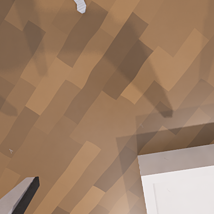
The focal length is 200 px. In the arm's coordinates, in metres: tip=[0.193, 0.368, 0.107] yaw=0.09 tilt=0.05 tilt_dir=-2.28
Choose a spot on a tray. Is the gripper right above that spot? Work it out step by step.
Tray: pixel (199, 188)
Going straight down, the gripper lands at: (127, 144)
Gap right in the picture: about 0.057 m
Gap up in the picture: about -0.037 m
Picture right, in the arm's axes = (cos(yaw), sin(yaw)) = (cos(0.09), sin(0.09)) = (0.996, 0.090)
Picture up, in the arm's axes = (-sin(yaw), cos(yaw)) = (-0.090, 0.996)
Move = gap right * picture right + gap up * picture up = 0.057 * (0.996, 0.090) + (-0.037) * (-0.090, 0.996) = (0.060, -0.032) m
Goal = tip + move = (0.193, 0.368) + (0.060, -0.032) = (0.253, 0.336) m
Length of the move = sqrt(0.060^2 + (-0.032)^2) = 0.068 m
Lined up (within 0.02 m)? 0.068 >= 0.02, so no
